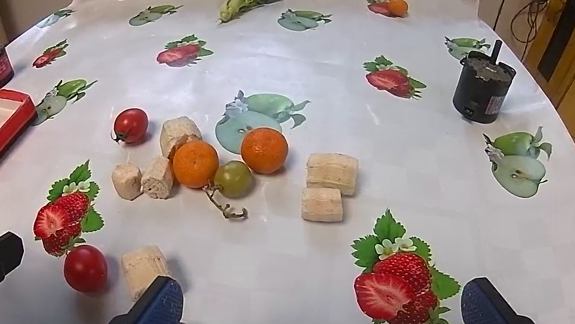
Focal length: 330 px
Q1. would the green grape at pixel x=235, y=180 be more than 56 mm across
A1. no

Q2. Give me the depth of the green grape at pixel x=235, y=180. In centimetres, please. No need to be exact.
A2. approx. 23 cm

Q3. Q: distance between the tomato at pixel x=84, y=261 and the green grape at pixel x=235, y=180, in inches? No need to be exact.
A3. approx. 5 in

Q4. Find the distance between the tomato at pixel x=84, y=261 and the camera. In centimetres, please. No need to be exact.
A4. approx. 17 cm

